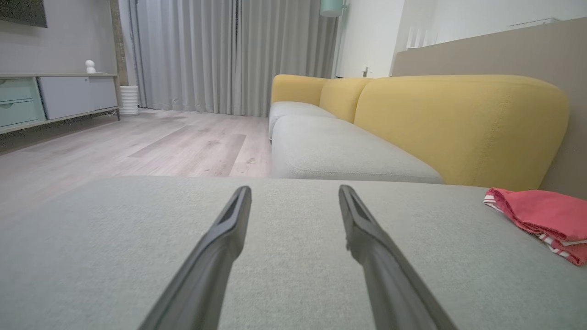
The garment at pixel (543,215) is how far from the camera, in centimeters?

34.9 centimeters

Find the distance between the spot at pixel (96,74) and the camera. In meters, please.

2.050 meters

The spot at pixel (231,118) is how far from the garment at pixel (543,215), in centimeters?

333.6 centimeters

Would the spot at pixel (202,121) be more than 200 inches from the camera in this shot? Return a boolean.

false

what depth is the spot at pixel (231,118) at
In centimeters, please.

327.9 centimeters

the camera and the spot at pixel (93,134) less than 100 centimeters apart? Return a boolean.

false

